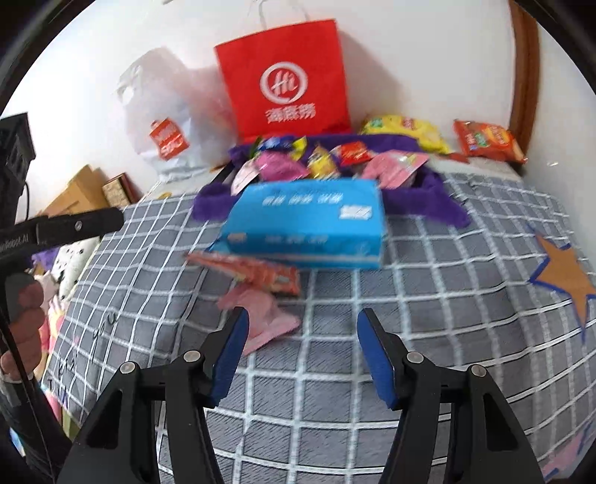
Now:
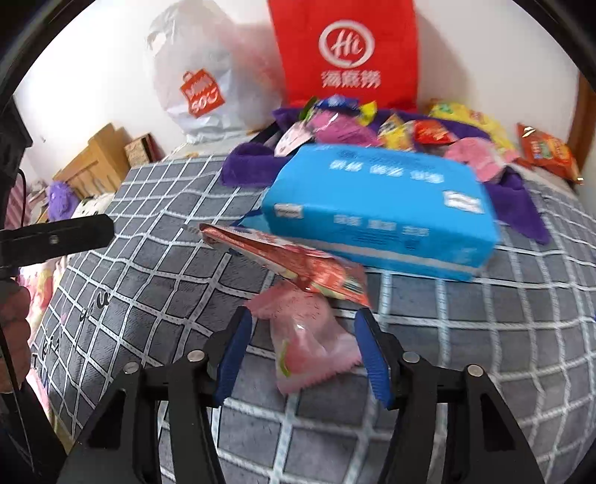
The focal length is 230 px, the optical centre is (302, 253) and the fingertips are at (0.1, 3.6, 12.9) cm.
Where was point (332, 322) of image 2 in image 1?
[274, 308]
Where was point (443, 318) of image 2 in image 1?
[356, 297]
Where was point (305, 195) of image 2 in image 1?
[247, 225]
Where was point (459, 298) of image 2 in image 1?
[371, 281]
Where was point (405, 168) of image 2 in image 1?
[314, 196]
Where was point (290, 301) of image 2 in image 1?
[244, 296]
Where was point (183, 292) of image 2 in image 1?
[174, 303]
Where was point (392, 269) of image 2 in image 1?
[317, 266]
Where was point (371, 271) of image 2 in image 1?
[303, 270]
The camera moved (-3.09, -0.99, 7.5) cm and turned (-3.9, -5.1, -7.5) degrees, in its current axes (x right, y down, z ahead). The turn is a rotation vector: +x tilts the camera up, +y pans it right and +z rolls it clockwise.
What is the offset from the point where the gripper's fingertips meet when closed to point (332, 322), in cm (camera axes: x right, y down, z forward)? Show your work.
Match in image 1: (274, 308)
Lens distortion: small
Corrected for the turn = (274, 308) rotated by (3.9, 5.1, 7.5) degrees = (289, 289)
Parallax in x = 289 - 332 = -43 px
Pixels from centre = 289 - 302 = -13 px
Depth = (focal length * move right - pixels from centre * move ahead) / parallax = (230 * (-3.09) - (-13) * 7.5) / (-43) = (-710.7 - (-97.5)) / (-43) = -613.2 / (-43) = 14.3 cm
Right of the camera: about 2.0 cm
Down from the camera: about 4.5 cm
Offset = (right, down, depth) - fingertips = (2.0, 4.5, 14.3) - (0.1, 3.6, 12.9) = (1.9, 0.9, 1.4) cm
Between the fingers? maybe
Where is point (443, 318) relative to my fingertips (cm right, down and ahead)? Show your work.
Match in image 1: (356, 297)
Lens distortion: too large to triangulate
Depth by eye: about 12.8 cm
Right of the camera: about 9.4 cm
Down from the camera: about 4.4 cm
Offset = (right, down, depth) - fingertips = (9.4, 4.4, 12.8) - (0.1, 3.6, 12.9) = (9.3, 0.8, -0.1) cm
Between the fingers? no
